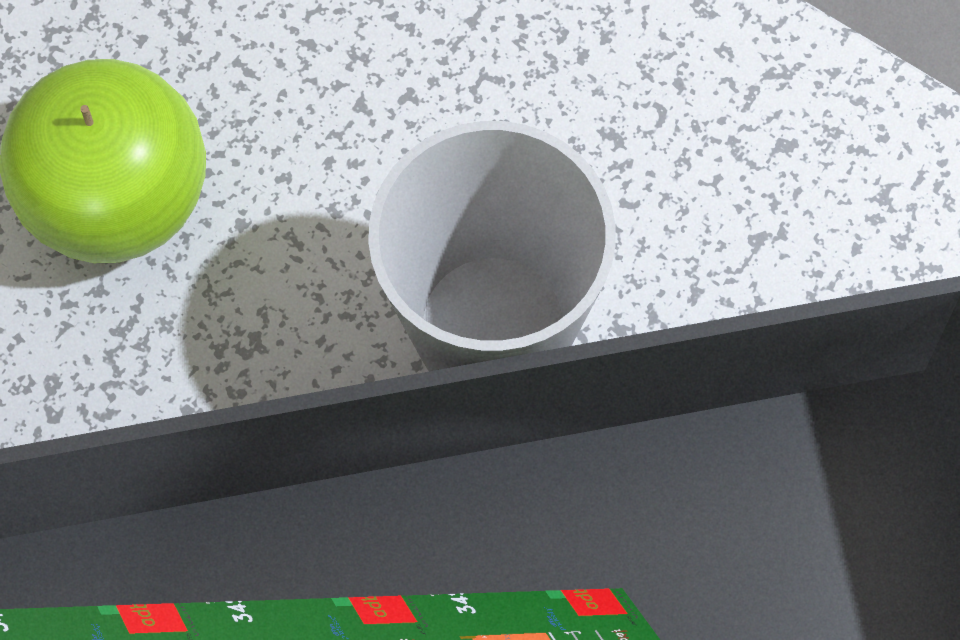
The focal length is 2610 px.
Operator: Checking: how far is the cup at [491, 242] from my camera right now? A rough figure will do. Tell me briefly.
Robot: Approximately 0.83m.
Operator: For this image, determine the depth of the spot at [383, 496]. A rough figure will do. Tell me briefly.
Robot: It's 0.82m away.
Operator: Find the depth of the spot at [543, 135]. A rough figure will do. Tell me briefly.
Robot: It's roughly 0.77m from the lens.
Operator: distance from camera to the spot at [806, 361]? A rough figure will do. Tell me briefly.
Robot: Approximately 0.80m.
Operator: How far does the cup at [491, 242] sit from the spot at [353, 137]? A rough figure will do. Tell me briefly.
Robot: They're about 0.06m apart.
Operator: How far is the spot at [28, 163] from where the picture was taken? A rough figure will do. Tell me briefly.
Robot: It's about 0.80m away.
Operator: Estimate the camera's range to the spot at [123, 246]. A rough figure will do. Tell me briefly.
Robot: I'd estimate 0.81m.
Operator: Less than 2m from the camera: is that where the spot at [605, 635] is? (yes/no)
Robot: Yes.
